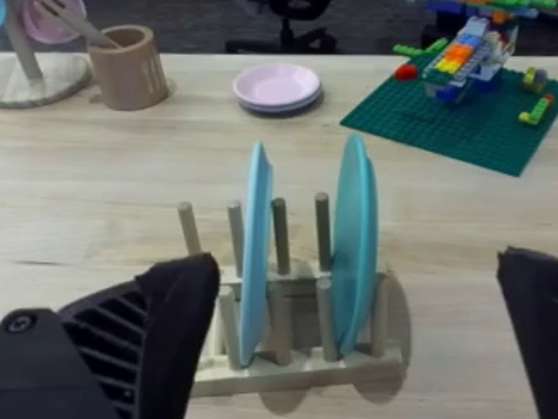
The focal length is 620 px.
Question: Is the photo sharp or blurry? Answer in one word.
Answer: Blurry

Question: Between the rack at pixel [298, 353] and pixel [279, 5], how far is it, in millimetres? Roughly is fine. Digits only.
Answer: 1707

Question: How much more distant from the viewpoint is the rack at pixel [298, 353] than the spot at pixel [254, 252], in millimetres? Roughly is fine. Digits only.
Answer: 59

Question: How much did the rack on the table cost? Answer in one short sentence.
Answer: The photo can't tell us what the rack cost.

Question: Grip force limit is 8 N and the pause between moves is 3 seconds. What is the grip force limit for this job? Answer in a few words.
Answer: 8 N

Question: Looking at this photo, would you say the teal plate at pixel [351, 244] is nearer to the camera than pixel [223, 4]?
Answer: Yes

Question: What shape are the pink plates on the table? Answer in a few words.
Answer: Round and shallow

